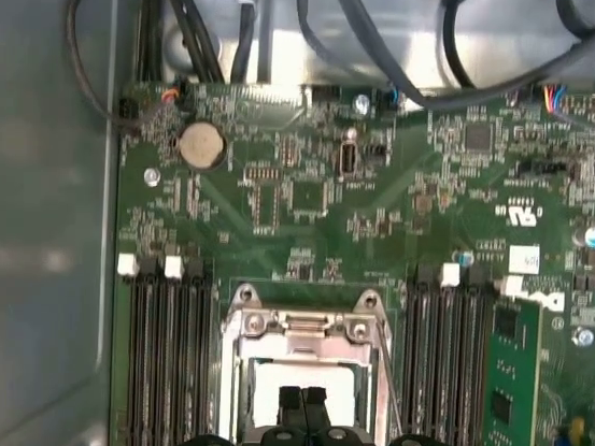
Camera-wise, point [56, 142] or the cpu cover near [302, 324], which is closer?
point [56, 142]
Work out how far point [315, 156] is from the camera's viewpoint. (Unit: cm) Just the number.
19.4
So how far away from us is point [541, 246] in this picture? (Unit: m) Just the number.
0.190
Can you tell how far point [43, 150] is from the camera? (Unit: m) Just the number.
0.144
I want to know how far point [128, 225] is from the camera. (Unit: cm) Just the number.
19.5
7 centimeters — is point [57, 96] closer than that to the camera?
no
